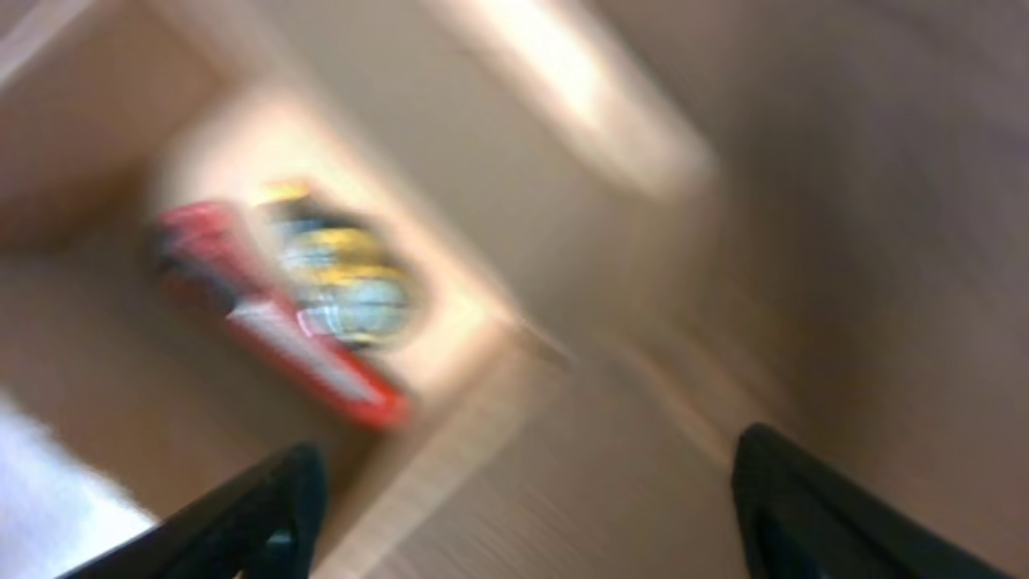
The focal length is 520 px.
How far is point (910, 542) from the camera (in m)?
0.060
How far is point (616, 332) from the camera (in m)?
0.282
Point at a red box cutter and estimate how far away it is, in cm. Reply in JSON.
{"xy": [209, 274], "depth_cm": 25.6}
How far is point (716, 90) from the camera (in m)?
0.278
